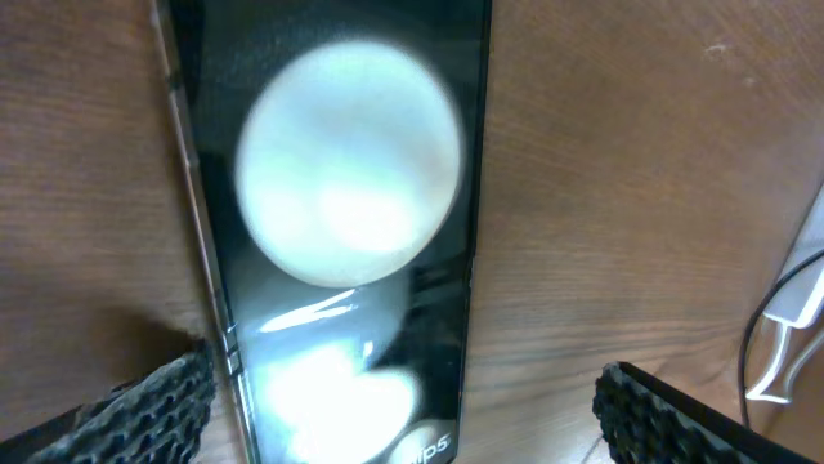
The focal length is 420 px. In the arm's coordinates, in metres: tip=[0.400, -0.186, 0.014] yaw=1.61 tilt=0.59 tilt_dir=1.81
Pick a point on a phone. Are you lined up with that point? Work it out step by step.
Phone: pixel (344, 355)
Spot straight below the gripper: (362, 332)
Offset right in the image ≈ -0.005 m
Offset up in the image ≈ -0.006 m
Image right, in the arm's axes = (cos(yaw), sin(yaw)) = (cos(1.61), sin(1.61)) = (-0.039, 0.999)
Image up, in the arm's axes = (-sin(yaw), cos(yaw)) = (-0.999, -0.039)
Move = offset right * image right + offset up * image up = -0.005 * (-0.039, 0.999) + (-0.006) * (-0.999, -0.039) = (0.006, -0.005) m
New position = tip + move = (0.400, -0.186) + (0.006, -0.005) = (0.406, -0.191) m
Distance to move = sqrt(0.006^2 + (-0.005)^2) = 0.008 m
Lined up (within 0.02 m)? 0.008 < 0.02, so yes
